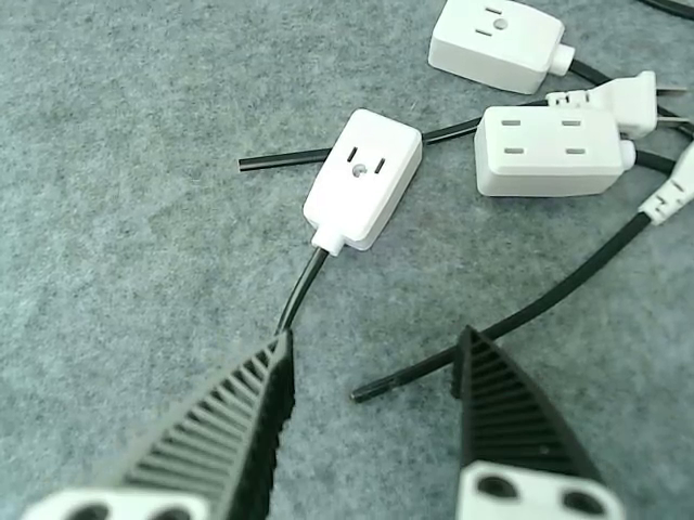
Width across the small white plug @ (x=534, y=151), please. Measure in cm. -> 3.2 centimetres.
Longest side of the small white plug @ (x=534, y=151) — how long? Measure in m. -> 0.057 metres.
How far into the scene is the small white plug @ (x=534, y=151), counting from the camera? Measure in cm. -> 18.0 centimetres.
